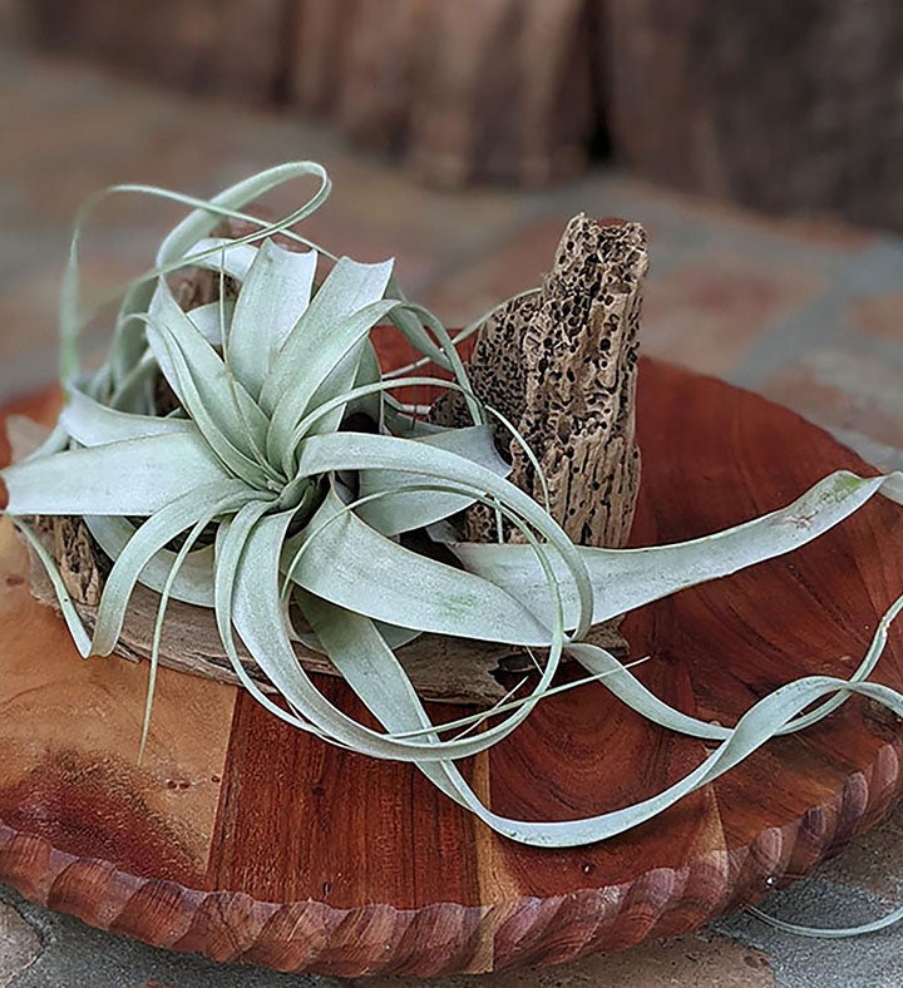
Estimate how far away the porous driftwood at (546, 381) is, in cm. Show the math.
Endpoints: (585, 214), (573, 542)
True size ≈ 13.7 cm
Size in pixels = √((585 - 573)² + (542 - 214)²) = 328 px
Focal length ≈ 2610 px
Depth = focal length · true size / size in pixels = 2610 · 13.7 / 328 = 109.0 cm
